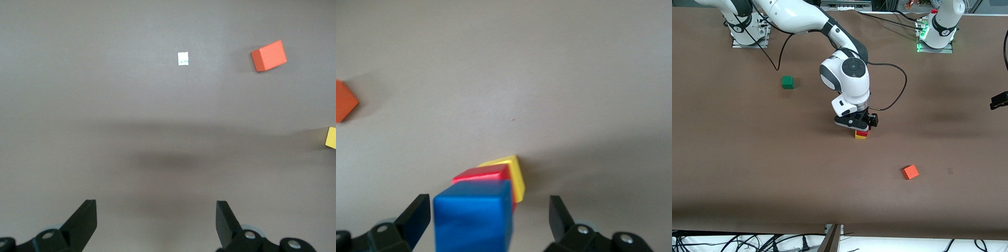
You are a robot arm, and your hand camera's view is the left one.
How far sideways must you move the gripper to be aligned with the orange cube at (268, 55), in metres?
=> right by 0.223 m
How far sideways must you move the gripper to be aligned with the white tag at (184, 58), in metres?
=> right by 0.044 m
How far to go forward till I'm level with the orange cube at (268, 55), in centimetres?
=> 28.9 cm
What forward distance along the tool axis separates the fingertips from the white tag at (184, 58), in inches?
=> 13.4 in
